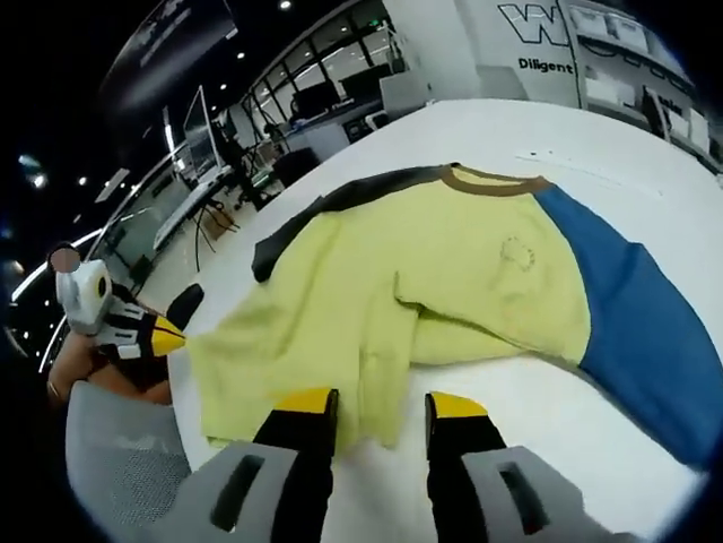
estimated depth of the spot at [262, 234] (cm): 38.5
straight-line distance the spot at [449, 295] to the spot at [339, 257] (cm): 12.4
the spot at [339, 257] camera range (cm): 24.4
the spot at [390, 432] camera range (cm): 12.0
depth reading for the spot at [305, 153] (cm): 202.7
